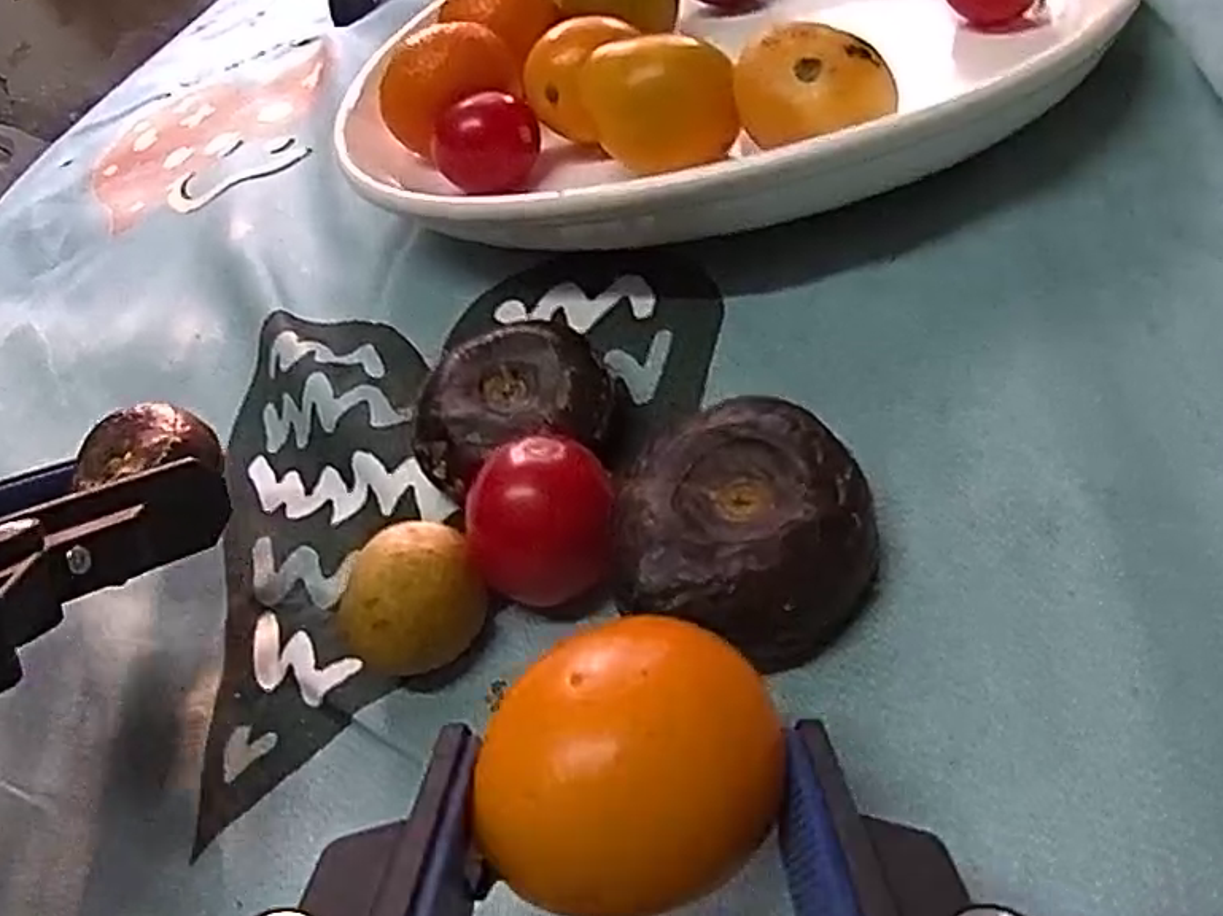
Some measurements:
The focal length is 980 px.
Query: The red tomato @ 541,503: which way does the dark brown wrinkled round fruit @ 745,517 have to move to get there, right or left?
Result: Left.
Query: Is the red tomato @ 541,503 narrower than a width of 5 cm? Yes or no?
Result: Yes.
